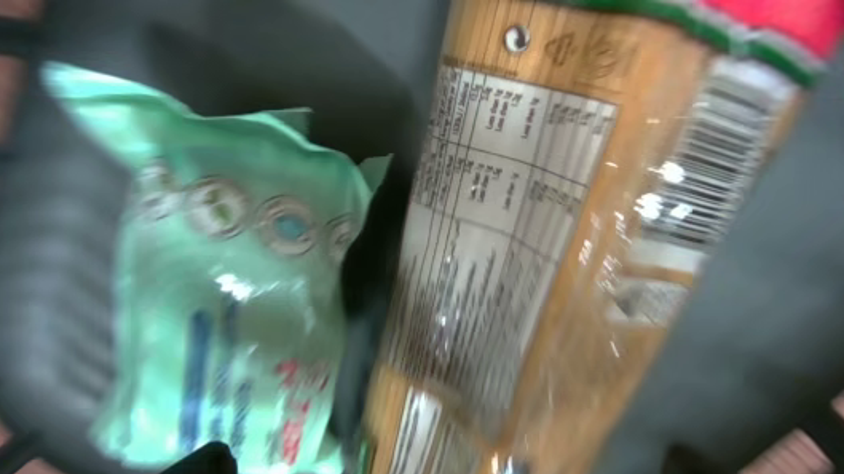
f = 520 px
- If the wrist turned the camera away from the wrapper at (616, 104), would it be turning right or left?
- Left
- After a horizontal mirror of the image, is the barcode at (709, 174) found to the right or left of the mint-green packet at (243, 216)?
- Left
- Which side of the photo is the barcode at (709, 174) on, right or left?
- Right
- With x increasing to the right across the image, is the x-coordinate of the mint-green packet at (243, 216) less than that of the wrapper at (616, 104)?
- Yes
